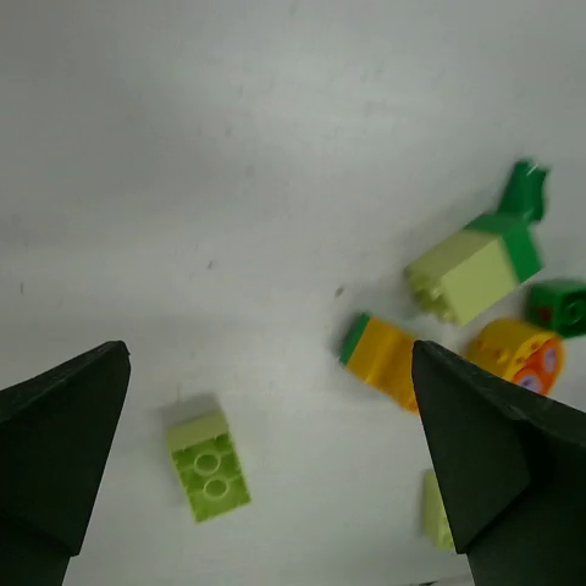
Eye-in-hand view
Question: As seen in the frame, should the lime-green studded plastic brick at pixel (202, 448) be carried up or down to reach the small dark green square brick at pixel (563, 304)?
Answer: up

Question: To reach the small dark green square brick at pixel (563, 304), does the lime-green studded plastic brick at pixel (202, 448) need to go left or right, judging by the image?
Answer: right

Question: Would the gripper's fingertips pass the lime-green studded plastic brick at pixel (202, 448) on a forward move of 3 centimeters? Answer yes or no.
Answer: yes

